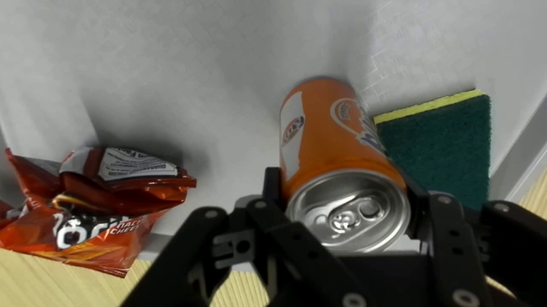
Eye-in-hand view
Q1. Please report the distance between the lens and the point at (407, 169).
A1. approx. 23 centimeters

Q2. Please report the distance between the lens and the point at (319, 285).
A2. approx. 7 centimeters

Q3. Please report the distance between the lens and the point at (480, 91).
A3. approx. 21 centimeters

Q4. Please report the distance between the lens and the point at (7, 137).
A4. approx. 22 centimeters

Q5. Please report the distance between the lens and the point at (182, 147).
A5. approx. 23 centimeters

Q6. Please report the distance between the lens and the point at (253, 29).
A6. approx. 19 centimeters

